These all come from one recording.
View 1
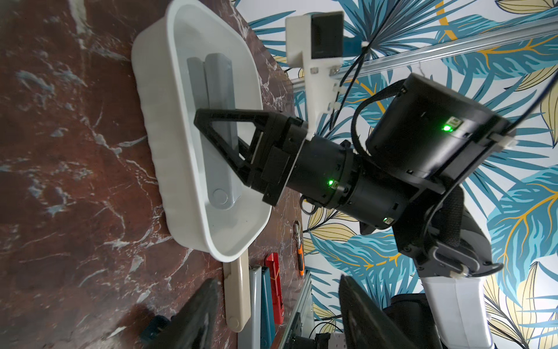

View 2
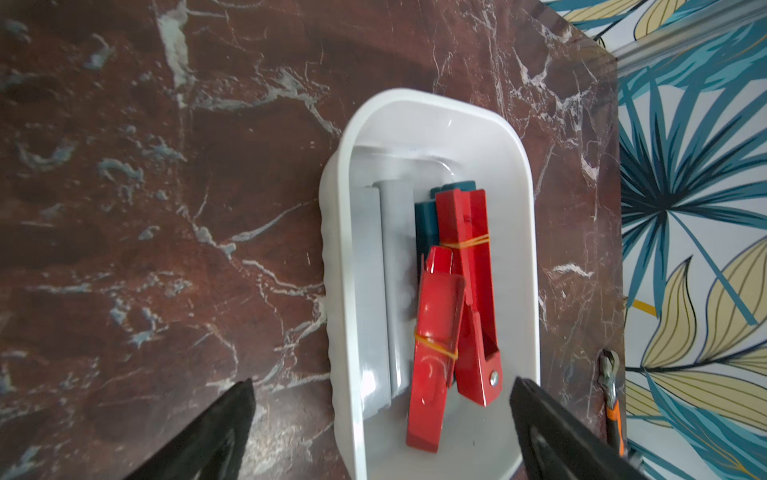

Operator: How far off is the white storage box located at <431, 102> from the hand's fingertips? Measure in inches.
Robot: 5.6
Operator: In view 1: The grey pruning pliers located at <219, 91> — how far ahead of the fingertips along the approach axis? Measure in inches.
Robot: 5.3
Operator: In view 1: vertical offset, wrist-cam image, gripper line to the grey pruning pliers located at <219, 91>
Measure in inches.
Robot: 2.8 up
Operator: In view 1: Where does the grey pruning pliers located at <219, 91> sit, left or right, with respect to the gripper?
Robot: left
